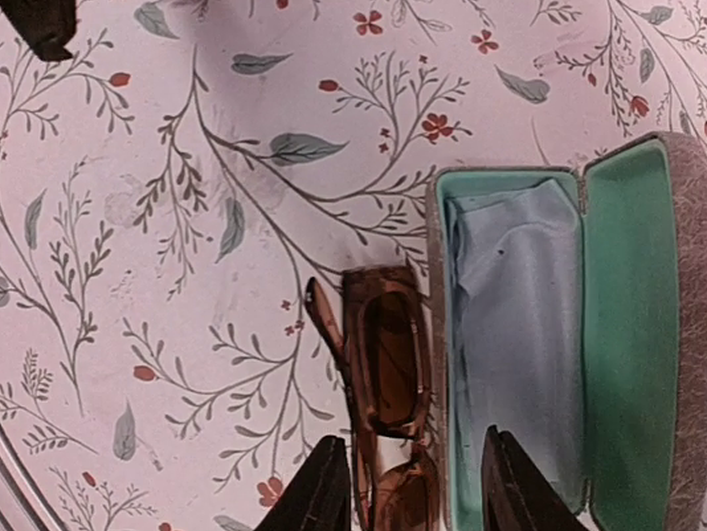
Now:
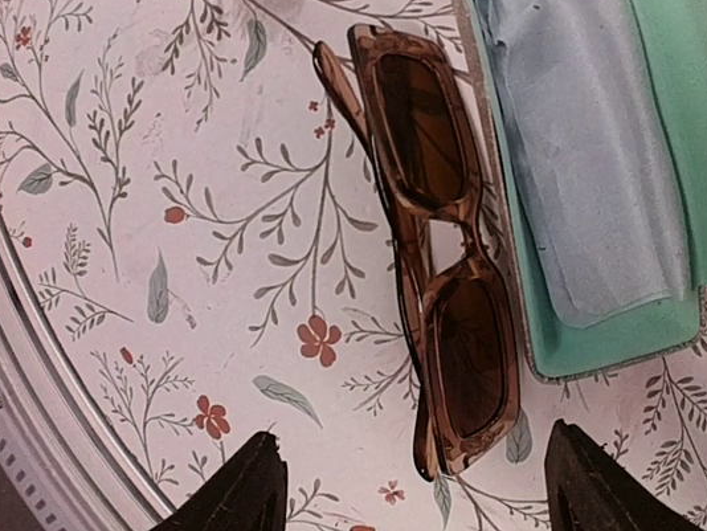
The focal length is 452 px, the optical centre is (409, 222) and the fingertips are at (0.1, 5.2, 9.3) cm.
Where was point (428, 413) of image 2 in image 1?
out of view
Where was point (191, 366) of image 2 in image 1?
[155, 499]
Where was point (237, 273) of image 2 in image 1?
[204, 435]
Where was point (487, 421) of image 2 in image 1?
out of view
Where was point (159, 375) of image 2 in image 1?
[122, 500]
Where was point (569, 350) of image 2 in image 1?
[477, 518]
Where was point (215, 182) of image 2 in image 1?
[186, 354]
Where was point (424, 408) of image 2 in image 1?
out of view
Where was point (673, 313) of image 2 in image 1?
[562, 492]
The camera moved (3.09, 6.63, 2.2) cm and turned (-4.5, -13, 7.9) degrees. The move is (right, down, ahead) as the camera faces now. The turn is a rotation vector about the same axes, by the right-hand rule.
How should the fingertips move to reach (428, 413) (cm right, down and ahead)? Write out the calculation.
In image 1: out of view, so can't triangulate
Estimated depth ~ 12.5 cm
Right of the camera ~ 0.5 cm
Down from the camera ~ 5.6 cm
Offset = (right, down, depth) - fingertips = (0.5, 5.6, 12.5) - (0.1, 5.2, 9.3) = (0.4, 0.4, 3.2) cm
Would closing now pinch that exact spot? no
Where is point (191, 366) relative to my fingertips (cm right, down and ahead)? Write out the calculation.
In image 1: (155, 499)
Lens distortion: too large to triangulate
Estimated depth ~ 16.6 cm
Right of the camera ~ -9.1 cm
Down from the camera ~ 6.0 cm
Offset = (right, down, depth) - fingertips = (-9.1, 6.0, 16.6) - (0.1, 5.2, 9.3) = (-9.2, 0.8, 7.3) cm
Would closing now pinch that exact spot? no
